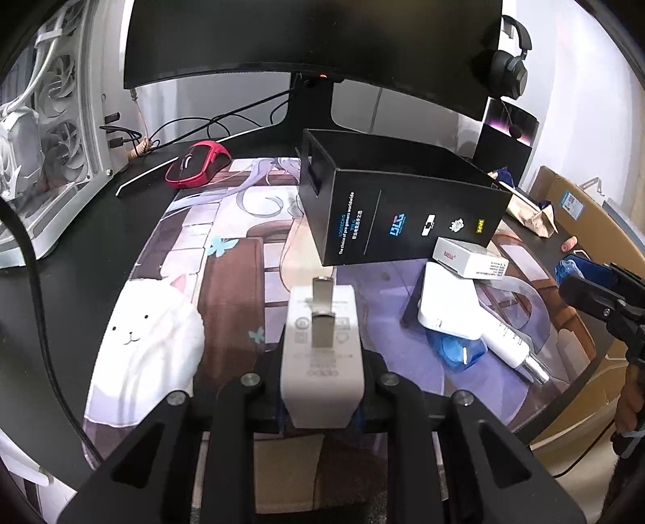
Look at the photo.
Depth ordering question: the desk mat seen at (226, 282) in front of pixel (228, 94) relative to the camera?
Yes
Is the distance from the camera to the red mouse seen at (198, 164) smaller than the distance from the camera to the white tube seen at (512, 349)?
No
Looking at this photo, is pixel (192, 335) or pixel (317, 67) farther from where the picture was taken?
Pixel (317, 67)
